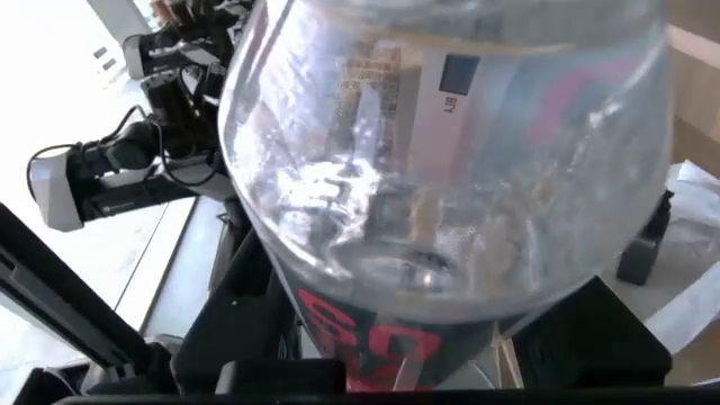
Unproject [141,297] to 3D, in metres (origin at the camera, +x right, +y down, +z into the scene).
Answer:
(-1.447, 0.641, 2.423)

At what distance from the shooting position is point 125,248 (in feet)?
9.38

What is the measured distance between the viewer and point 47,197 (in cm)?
64.3

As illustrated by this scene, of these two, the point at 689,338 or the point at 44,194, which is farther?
the point at 44,194

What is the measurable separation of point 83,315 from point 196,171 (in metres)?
0.34

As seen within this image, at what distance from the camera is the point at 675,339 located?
445 millimetres

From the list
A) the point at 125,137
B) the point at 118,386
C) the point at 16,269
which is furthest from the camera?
the point at 125,137

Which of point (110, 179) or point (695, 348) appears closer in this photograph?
point (695, 348)

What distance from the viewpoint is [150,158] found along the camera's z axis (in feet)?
2.07

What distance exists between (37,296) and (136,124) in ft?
1.30

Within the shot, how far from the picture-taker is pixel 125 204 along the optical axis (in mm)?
684

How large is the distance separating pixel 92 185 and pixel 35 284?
1.344 feet

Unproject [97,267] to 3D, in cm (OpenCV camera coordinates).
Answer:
(-191.1, 48.3, 265.9)

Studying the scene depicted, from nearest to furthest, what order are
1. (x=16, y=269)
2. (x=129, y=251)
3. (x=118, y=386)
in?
(x=16, y=269) < (x=118, y=386) < (x=129, y=251)

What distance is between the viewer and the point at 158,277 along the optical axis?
2.54 m

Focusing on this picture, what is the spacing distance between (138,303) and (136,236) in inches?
30.30

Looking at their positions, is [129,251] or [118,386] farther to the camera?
[129,251]

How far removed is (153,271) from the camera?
102.91 inches

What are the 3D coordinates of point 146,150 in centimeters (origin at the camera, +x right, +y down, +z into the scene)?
(-36.1, -8.7, 62.2)

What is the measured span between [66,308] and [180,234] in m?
2.78

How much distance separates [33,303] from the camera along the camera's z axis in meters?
0.33

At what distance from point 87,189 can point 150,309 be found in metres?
2.01

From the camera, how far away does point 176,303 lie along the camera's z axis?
7.583 feet
